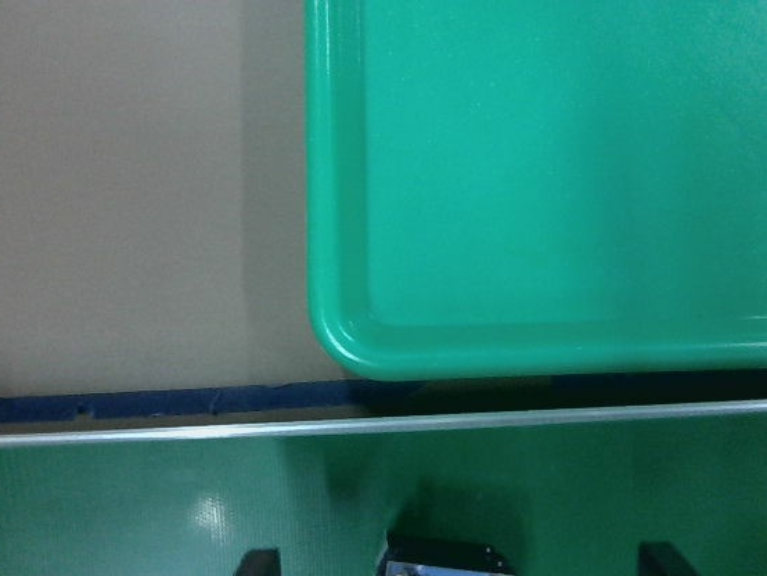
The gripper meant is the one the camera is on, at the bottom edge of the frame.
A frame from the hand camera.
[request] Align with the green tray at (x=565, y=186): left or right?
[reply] Right.
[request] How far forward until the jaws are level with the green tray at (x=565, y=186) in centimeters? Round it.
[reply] 11 cm ahead.
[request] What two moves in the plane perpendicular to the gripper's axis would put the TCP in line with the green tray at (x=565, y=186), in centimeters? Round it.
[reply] The gripper should go 5 cm to the right and 10 cm up.
